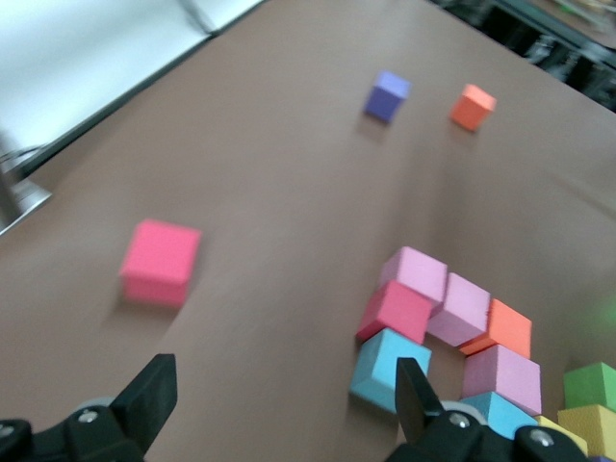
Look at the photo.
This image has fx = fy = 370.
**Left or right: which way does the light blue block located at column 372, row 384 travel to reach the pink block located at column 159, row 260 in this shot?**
left

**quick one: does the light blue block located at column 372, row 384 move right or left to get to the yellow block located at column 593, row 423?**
right

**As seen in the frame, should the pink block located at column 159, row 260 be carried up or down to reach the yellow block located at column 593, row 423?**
down

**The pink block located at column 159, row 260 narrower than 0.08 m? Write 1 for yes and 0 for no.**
1

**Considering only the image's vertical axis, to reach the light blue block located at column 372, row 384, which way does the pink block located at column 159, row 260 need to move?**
down

